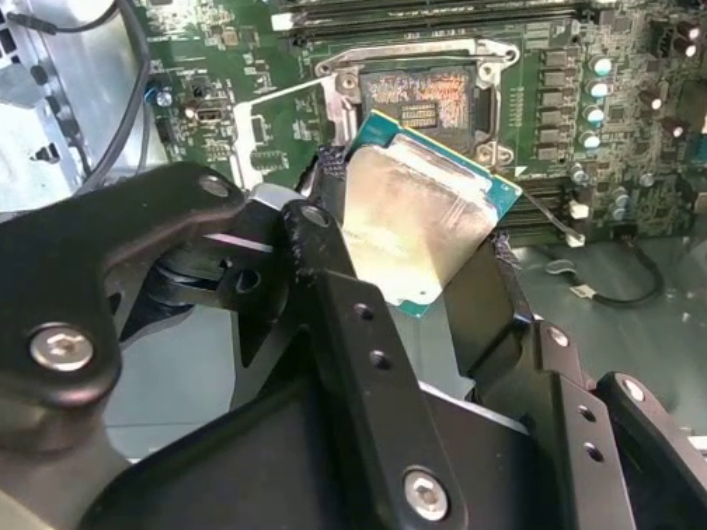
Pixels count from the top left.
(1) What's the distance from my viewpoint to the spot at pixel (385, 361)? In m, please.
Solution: 0.080
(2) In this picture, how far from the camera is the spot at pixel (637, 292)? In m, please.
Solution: 0.301
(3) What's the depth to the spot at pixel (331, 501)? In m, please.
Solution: 0.065
